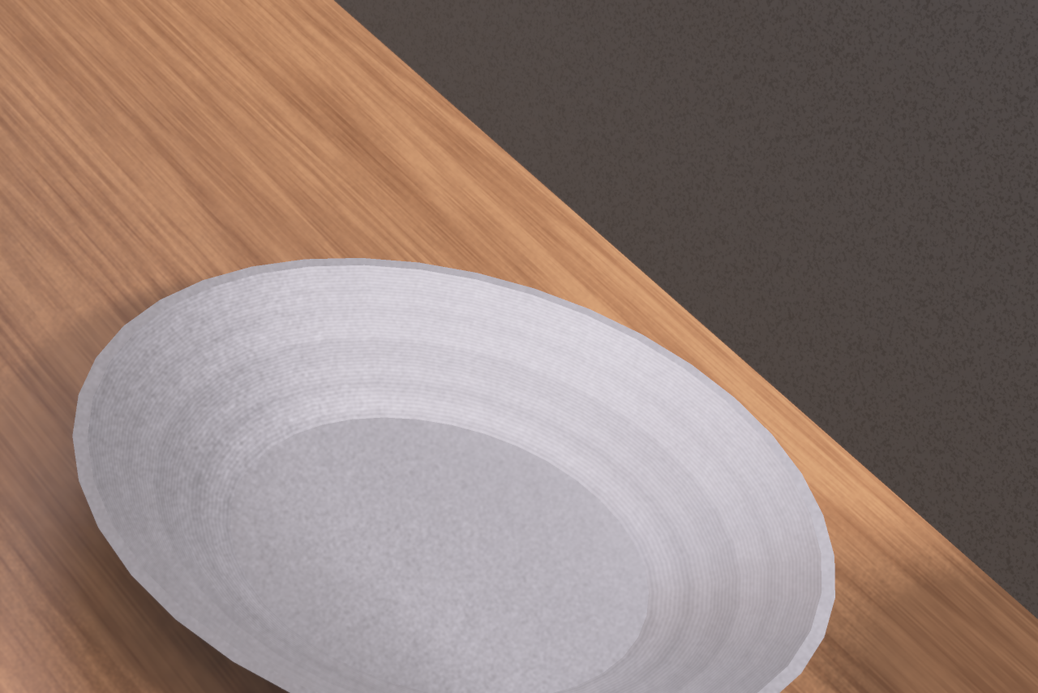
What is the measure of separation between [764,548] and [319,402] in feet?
0.346

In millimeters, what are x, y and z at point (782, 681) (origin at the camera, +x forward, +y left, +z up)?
(469, -52, -66)

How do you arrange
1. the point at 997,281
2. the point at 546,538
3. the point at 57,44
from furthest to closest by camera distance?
the point at 997,281
the point at 57,44
the point at 546,538

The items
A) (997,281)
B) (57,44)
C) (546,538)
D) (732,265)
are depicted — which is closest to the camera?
(546,538)

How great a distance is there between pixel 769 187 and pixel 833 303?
5.6 centimetres

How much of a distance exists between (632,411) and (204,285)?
102 mm

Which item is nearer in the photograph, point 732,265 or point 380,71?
point 380,71

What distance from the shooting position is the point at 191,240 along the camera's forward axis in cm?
59.1

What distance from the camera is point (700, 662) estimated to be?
19.12 inches

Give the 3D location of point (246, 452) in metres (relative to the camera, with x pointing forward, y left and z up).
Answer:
(0.517, 0.059, -0.023)

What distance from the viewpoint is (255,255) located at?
592mm

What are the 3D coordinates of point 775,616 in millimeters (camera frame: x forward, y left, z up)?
(494, -53, -56)

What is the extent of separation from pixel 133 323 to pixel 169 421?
0.080ft

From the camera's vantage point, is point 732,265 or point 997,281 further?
point 732,265

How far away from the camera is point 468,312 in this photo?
0.560m

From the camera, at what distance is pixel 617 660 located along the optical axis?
1.616 feet

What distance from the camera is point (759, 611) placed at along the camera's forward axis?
497 millimetres

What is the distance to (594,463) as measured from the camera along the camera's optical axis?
54.4cm

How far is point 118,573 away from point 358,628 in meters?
0.050

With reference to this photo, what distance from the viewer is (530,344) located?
0.559m

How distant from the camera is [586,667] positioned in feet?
1.602

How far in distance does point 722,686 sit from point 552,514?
73mm

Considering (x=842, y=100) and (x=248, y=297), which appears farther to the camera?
(x=842, y=100)
